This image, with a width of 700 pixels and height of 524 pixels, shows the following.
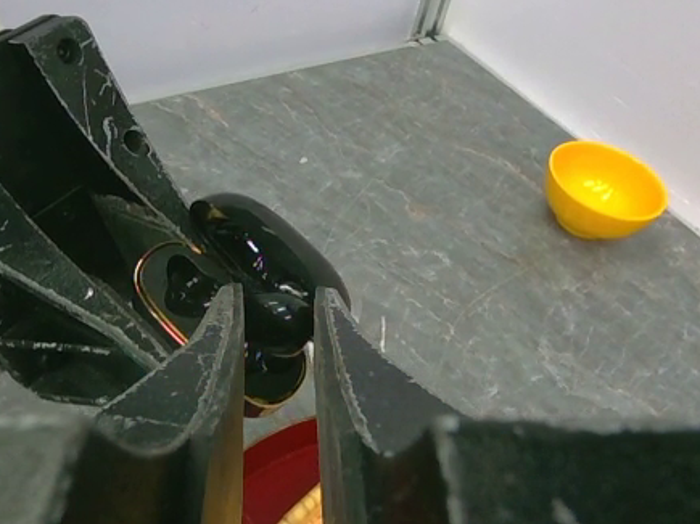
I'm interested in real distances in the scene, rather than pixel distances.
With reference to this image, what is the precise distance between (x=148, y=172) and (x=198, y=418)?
12.4 cm

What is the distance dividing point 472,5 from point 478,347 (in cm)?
54.1

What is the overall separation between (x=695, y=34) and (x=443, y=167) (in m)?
0.283

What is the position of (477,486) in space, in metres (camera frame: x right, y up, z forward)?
(0.006, -0.011, 0.034)

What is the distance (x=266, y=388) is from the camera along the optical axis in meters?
0.157

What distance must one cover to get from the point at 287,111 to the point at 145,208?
20.95 inches

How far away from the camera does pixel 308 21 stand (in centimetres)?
80.2

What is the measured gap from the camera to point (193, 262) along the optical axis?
0.553 feet

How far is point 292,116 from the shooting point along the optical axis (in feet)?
2.256

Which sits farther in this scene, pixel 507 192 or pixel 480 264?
pixel 507 192

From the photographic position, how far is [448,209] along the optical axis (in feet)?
2.074

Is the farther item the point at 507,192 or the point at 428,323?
the point at 507,192

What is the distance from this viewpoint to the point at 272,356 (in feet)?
0.506

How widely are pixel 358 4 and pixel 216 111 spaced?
28.9cm

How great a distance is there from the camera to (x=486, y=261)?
59.6 cm

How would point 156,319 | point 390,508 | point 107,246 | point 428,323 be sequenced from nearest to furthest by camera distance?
point 390,508
point 156,319
point 107,246
point 428,323

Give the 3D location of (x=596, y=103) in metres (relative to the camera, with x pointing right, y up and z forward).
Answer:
(0.292, 0.190, 0.763)

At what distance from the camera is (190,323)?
161mm

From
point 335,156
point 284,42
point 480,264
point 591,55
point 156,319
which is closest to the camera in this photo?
point 156,319

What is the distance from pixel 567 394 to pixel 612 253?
188 millimetres

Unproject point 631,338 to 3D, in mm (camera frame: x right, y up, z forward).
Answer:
(240, -65, 567)

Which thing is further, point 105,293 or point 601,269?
point 601,269

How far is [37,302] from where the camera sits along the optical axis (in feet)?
0.612
